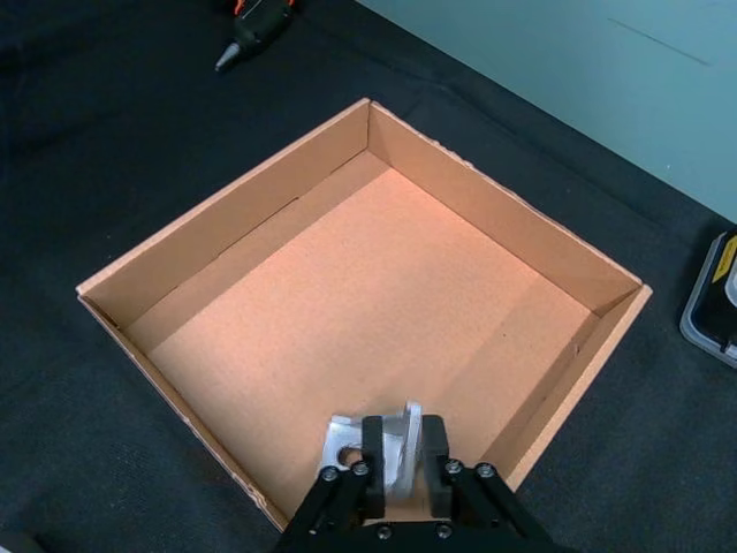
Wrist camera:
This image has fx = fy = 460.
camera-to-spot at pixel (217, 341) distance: 9 inches
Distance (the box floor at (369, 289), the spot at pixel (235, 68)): 9 inches
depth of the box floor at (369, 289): 10 inches
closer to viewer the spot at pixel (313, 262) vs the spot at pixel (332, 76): the spot at pixel (313, 262)
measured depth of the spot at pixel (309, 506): 5 inches
